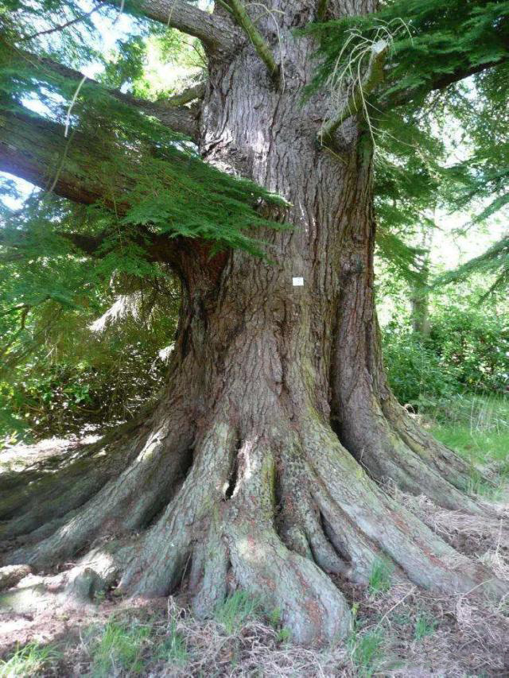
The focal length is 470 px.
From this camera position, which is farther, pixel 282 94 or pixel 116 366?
pixel 116 366

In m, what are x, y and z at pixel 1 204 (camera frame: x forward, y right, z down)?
(2.90, -1.58, -0.84)

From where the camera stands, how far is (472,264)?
9.55 feet

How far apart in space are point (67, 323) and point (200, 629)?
9.88 ft

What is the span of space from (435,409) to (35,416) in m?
6.18

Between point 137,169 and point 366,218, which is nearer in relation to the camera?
point 137,169

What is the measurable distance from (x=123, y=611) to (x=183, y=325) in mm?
2472

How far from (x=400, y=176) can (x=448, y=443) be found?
3371 mm

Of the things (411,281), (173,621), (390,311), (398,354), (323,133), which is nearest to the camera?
(173,621)

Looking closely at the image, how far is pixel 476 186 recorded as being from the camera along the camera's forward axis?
2895 mm

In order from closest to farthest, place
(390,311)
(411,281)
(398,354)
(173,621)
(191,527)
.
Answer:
(173,621)
(191,527)
(411,281)
(398,354)
(390,311)

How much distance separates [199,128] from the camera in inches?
179

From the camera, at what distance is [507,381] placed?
9336mm

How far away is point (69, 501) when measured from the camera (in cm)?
401

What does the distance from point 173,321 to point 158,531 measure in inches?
122

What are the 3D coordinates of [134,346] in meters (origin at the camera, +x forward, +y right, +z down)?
(6.52, -1.68, 0.11)

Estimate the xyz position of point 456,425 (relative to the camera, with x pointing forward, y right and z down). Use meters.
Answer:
(6.92, 3.00, 1.29)

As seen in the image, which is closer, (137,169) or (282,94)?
(137,169)

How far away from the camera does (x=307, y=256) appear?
4102mm

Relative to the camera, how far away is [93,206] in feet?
10.7

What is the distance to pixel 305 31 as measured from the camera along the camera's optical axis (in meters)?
3.34

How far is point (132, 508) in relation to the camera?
141 inches

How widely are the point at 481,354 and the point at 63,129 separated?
910cm
